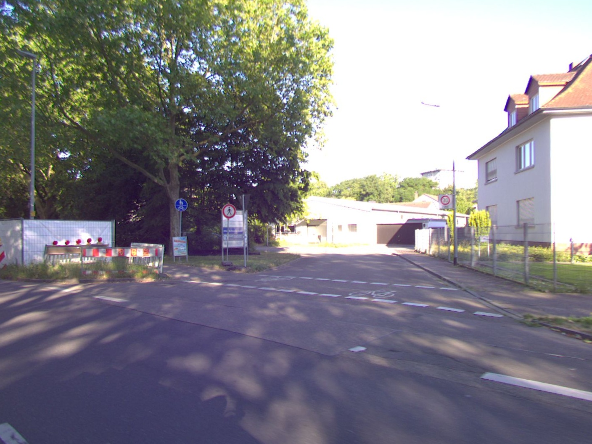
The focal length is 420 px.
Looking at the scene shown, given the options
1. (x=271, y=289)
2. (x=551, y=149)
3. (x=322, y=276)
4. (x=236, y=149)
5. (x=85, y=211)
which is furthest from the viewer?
(x=85, y=211)

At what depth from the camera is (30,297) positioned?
9.77m

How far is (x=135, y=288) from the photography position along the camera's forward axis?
36.5ft

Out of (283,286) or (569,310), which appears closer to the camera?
(569,310)

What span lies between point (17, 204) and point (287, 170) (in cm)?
3138

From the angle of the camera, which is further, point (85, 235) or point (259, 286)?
point (85, 235)

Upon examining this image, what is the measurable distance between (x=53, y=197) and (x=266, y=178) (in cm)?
2054

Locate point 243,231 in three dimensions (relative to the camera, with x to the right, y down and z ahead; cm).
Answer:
(-213, 38, 1685)

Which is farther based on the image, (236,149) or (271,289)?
(236,149)

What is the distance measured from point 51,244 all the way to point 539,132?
2312 centimetres

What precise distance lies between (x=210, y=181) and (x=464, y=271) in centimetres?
1837

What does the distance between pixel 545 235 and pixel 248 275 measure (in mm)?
15261

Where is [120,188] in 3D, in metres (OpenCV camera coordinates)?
(-13.17, -2.43, 31.11)

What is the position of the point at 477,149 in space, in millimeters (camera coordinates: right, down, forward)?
(13829, -5425, 32417)

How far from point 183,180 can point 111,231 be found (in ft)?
27.0

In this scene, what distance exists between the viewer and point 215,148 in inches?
988

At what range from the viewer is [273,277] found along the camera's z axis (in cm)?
1398

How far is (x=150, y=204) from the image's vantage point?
2672 cm

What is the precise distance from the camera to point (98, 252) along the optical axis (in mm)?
13962

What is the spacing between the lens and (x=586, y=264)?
616 inches

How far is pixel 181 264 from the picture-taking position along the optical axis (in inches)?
742

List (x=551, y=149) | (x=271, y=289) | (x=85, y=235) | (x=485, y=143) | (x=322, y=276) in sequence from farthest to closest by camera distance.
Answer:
(x=485, y=143)
(x=551, y=149)
(x=85, y=235)
(x=322, y=276)
(x=271, y=289)

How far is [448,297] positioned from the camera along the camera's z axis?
9.02 metres
